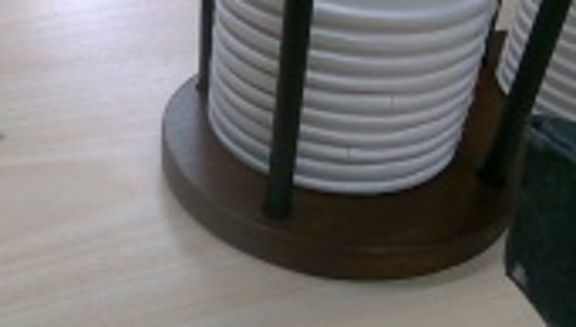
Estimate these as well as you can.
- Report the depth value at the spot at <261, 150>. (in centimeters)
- ~20.3 centimeters.
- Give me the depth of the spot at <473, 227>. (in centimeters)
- ~20.1 centimeters.
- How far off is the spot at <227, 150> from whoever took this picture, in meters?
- ~0.214 meters.
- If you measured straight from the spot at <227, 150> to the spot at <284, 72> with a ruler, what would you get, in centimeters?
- ~5.0 centimeters.
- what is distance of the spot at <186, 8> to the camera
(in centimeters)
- ~32.2 centimeters.
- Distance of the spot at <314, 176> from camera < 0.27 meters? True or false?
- True.
